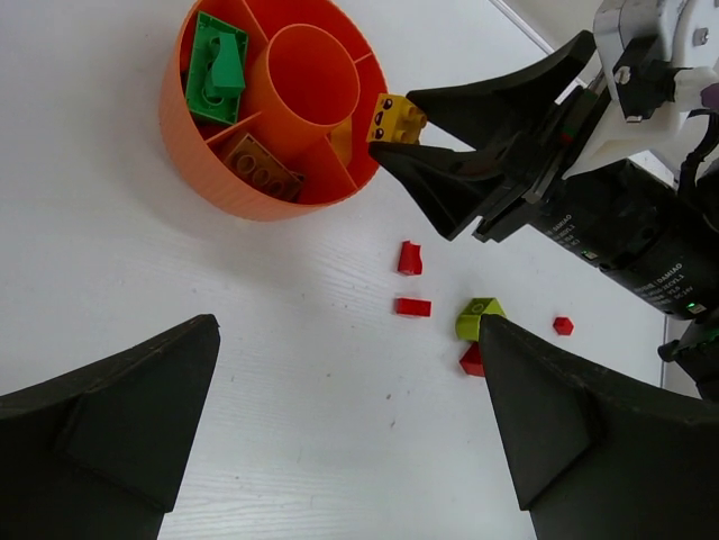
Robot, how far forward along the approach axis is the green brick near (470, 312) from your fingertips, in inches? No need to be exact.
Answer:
7 inches
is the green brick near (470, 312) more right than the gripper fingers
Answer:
yes
